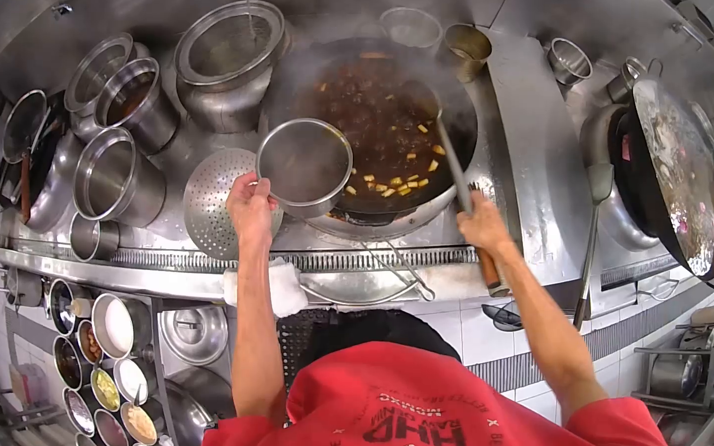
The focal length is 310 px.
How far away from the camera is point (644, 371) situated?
126.0 centimetres

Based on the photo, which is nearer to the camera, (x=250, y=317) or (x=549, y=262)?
(x=250, y=317)

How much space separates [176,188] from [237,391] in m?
0.638

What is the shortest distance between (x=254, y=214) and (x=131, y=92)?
69.2 cm

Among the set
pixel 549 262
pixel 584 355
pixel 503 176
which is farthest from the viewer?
pixel 503 176

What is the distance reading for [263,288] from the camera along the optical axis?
16.24 inches

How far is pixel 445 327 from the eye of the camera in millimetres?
1384

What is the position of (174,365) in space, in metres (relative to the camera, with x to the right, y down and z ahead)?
(-0.833, 0.639, 1.083)

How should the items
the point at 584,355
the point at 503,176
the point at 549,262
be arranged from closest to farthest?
the point at 584,355 < the point at 549,262 < the point at 503,176

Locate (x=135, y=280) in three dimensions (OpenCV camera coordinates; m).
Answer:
(-0.570, 0.152, 0.622)

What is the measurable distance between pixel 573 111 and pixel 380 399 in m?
1.185

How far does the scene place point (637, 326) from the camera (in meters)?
1.377

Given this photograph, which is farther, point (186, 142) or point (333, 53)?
point (186, 142)

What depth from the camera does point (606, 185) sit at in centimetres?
68.4

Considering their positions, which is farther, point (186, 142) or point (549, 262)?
point (186, 142)

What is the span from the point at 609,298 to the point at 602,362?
1266 mm

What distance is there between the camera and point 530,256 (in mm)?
694

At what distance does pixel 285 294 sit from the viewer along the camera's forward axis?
1.910ft

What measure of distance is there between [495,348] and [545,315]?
1.238 metres

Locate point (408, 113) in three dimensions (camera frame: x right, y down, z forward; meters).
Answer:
(0.115, -0.253, 0.670)

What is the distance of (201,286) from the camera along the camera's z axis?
621 mm

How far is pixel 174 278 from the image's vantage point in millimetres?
637

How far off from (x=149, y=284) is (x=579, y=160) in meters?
1.257
